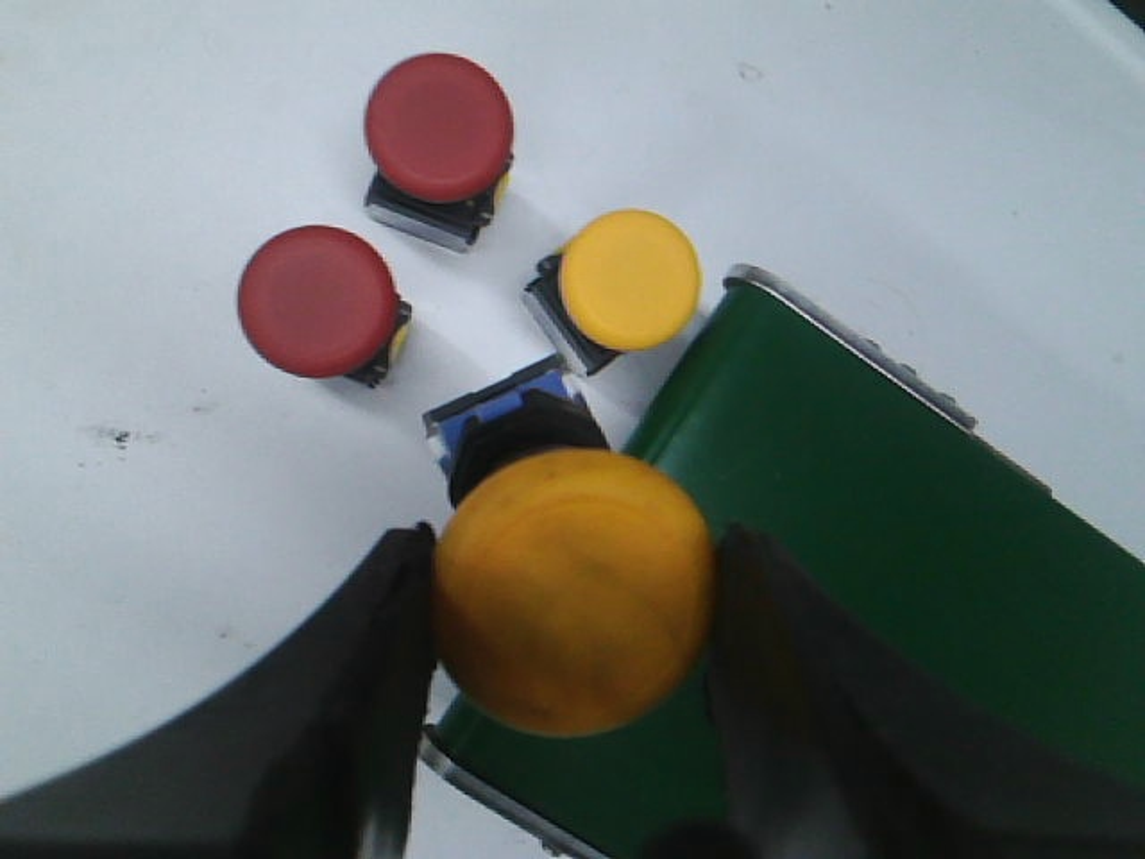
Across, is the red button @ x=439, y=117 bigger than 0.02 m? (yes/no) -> Yes
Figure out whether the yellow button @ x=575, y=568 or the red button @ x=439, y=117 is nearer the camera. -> The yellow button
